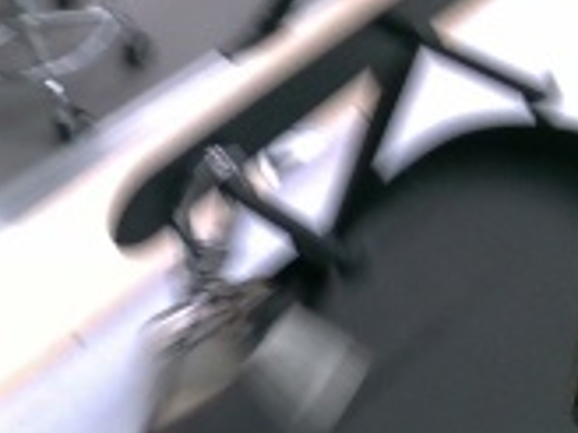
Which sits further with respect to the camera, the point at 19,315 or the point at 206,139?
the point at 19,315

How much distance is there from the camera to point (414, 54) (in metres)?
0.24

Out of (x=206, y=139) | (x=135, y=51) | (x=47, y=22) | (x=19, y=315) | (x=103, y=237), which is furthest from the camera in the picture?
(x=135, y=51)

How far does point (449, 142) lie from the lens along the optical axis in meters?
0.40

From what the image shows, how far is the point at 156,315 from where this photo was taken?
346 millimetres

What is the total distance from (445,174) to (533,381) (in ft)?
0.37

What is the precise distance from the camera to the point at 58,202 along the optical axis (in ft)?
1.32

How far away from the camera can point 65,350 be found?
13.13 inches

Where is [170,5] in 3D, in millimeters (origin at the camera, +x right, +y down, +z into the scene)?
(-228, -404, 1447)

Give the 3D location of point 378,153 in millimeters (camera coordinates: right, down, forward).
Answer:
(30, -22, 283)

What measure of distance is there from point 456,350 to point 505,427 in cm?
3.7

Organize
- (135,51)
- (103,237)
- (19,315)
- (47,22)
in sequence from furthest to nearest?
(135,51), (47,22), (103,237), (19,315)

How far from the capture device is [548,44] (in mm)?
483

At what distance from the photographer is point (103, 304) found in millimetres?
354

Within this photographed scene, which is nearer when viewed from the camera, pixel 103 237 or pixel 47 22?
pixel 103 237

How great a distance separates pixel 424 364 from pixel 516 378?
3.8 cm

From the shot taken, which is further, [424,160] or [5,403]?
[424,160]

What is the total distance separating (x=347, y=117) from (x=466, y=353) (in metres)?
0.15

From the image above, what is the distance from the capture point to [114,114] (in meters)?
1.28

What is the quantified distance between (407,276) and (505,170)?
3.46 inches

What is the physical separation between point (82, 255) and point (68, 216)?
30 millimetres

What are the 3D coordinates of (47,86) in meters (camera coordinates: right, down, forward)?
(-0.391, -0.213, 1.195)

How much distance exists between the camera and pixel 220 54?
138.2 cm
